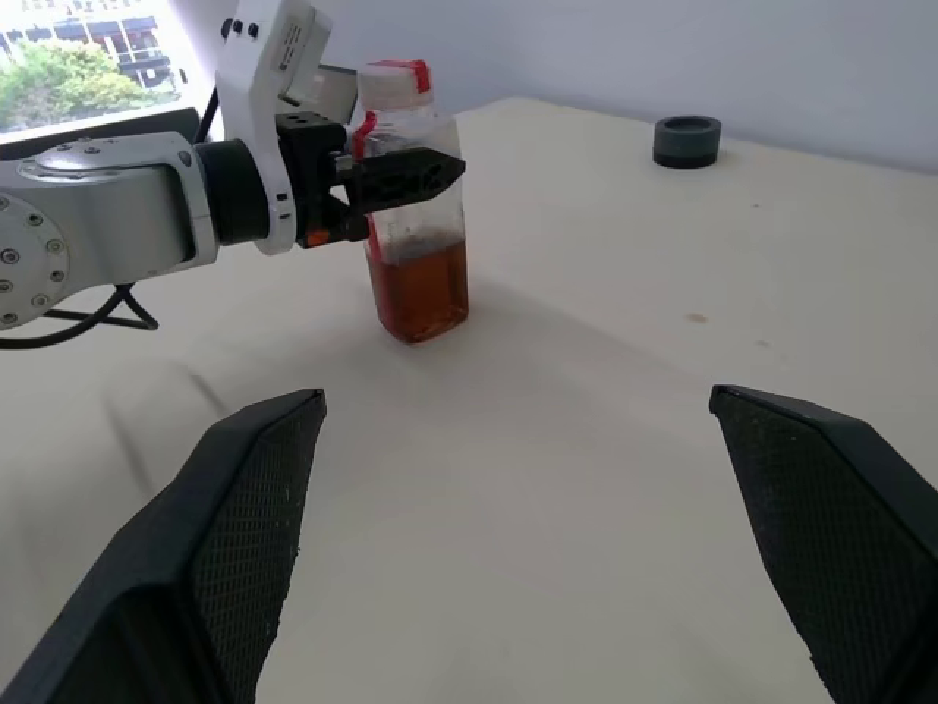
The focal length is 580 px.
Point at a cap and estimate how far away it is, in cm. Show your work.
Location: (389, 84)
Edges: (358, 85), (431, 85)
Size in the image = 431 − 358 = 73 px
Real size ≈ 3.9 cm
Distance from the camera = focal length × real size / size in the image = 580 × 3.9 / 73 = 31.0 cm
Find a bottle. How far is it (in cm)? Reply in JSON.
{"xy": [415, 248], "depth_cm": 34.0}
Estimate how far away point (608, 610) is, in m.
0.218
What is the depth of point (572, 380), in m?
0.334
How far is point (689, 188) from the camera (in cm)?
54.4
